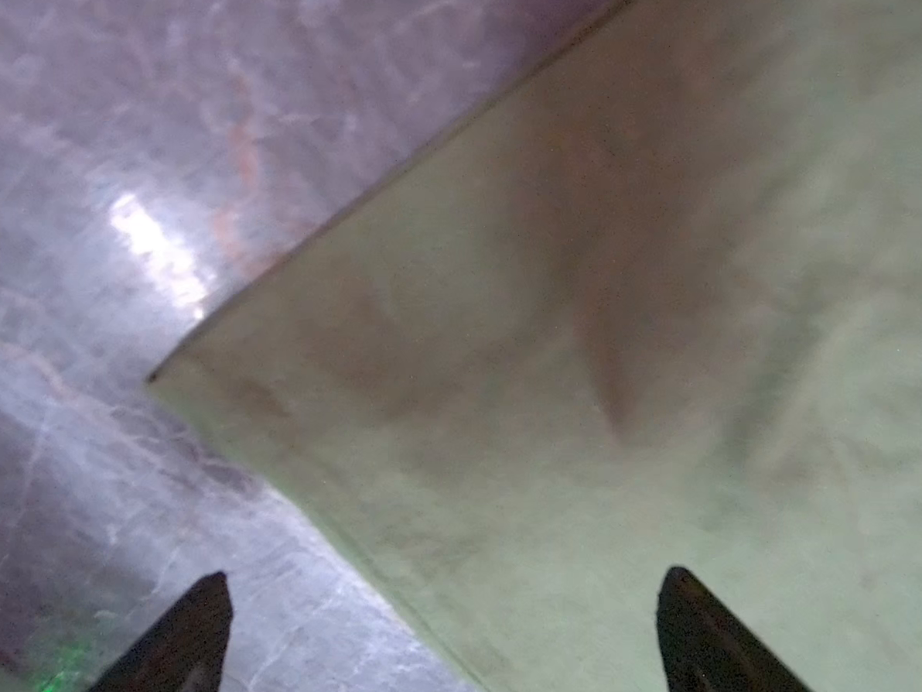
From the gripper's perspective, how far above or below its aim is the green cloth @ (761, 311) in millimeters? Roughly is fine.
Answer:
up by 33 millimeters
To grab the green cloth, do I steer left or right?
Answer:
right
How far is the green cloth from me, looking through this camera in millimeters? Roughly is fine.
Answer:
120 millimeters
